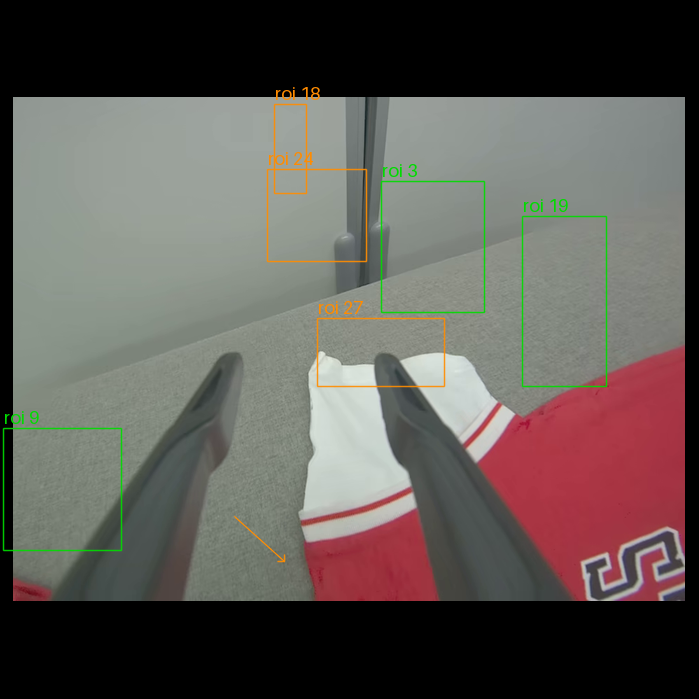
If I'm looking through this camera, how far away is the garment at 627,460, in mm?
The depth is 232mm.

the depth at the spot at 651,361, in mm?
Its depth is about 279mm.

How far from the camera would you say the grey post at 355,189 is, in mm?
It's about 539mm away.

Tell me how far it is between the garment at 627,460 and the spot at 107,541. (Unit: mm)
That's roughly 288mm.

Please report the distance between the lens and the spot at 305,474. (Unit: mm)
About 237mm.

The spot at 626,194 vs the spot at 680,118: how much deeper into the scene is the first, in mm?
I'd say 125mm.

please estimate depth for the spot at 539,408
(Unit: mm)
260mm, roughly.

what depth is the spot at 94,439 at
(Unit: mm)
Depth: 264mm.

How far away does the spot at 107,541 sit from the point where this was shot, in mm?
Around 51mm.

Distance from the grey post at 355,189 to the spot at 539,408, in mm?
Around 429mm.

